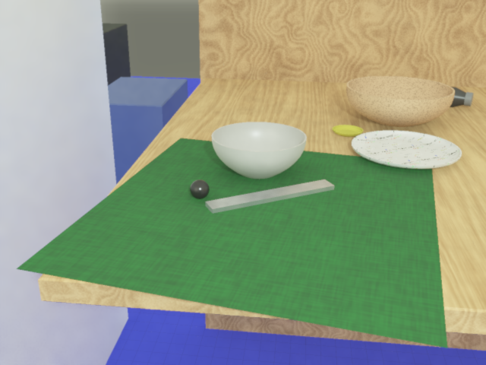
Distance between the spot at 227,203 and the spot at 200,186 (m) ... 0.044 m
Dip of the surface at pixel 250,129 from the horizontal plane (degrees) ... 77 degrees
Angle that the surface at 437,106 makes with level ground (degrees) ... 81 degrees
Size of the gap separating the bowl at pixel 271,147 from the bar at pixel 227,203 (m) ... 0.028 m
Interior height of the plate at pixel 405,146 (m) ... 0.011 m
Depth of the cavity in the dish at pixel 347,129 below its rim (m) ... 0.007 m
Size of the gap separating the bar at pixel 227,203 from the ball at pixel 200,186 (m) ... 0.013 m
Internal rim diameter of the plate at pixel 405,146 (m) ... 0.176 m
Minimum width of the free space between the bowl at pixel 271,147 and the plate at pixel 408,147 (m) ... 0.110 m
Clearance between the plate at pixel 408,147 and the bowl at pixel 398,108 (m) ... 0.026 m
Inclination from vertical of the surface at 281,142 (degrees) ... 32 degrees
